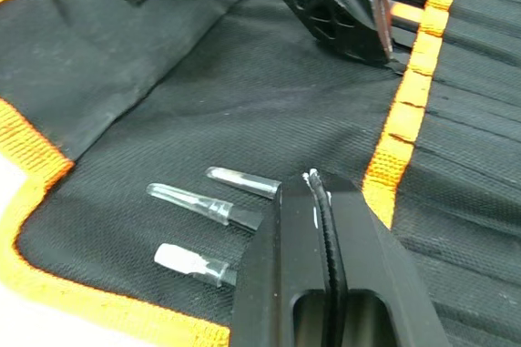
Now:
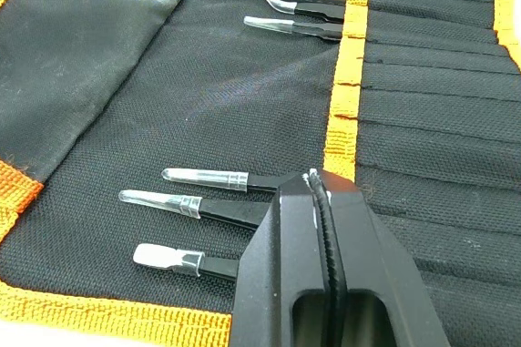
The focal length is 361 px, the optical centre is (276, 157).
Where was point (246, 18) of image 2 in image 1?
hidden
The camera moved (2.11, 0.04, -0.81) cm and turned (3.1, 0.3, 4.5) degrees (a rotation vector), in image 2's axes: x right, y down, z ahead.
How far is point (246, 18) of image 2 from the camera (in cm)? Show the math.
In image 1: hidden, so can't triangulate
Depth by eye ≈ 17.1 cm
